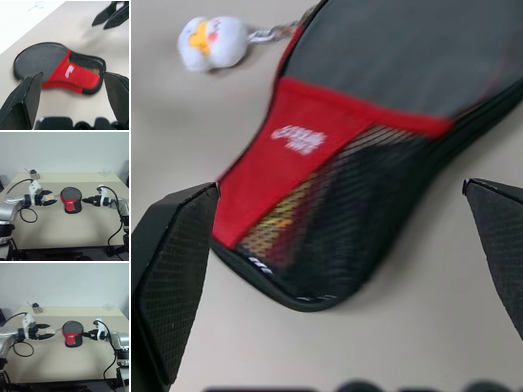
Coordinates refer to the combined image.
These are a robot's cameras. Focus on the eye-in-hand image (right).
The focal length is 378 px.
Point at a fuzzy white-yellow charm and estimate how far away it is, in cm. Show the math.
Pixel: (213, 41)
Opposite edges: (178, 45), (246, 43)
Apparent size = √((246 - 178)² + (45 - 43)²) = 68 px
Real size ≈ 6.2 cm
Distance from the camera = focal length × real size / apparent size = 378 × 6.2 / 68 = 34.5 cm
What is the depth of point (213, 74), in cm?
35.4
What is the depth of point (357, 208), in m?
0.20
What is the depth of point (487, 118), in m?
0.20
